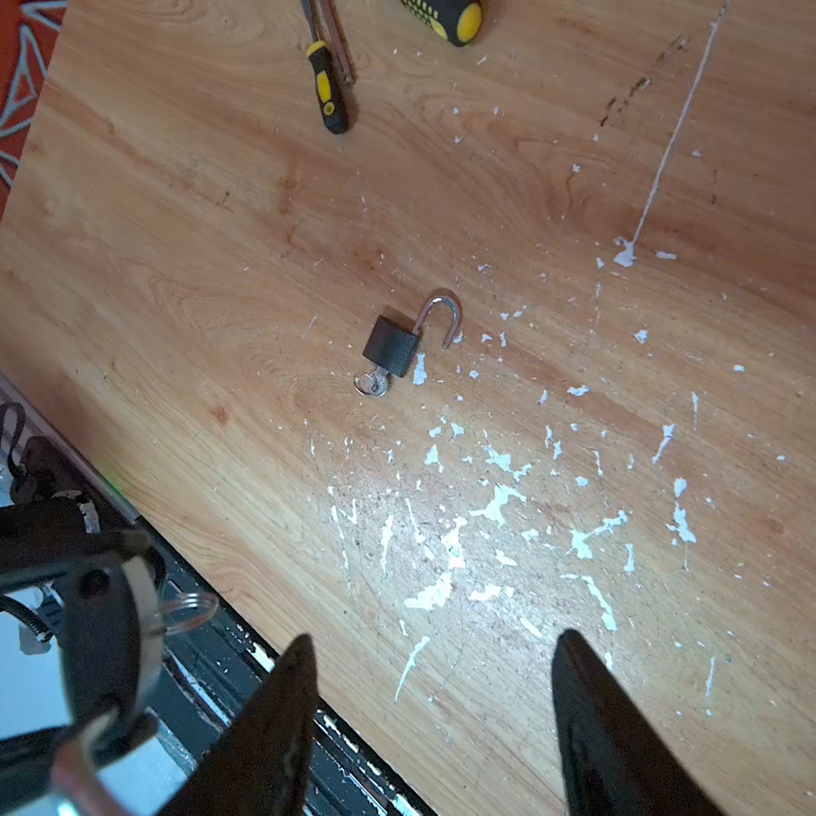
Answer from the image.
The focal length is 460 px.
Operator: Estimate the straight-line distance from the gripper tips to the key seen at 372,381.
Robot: Looks like 231 millimeters.
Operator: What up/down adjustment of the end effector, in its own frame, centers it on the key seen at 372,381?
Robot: Move the gripper 46 millimeters down.
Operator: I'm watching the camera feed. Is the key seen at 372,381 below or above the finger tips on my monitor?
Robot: The key seen at 372,381 appears above the finger tips in the photo.
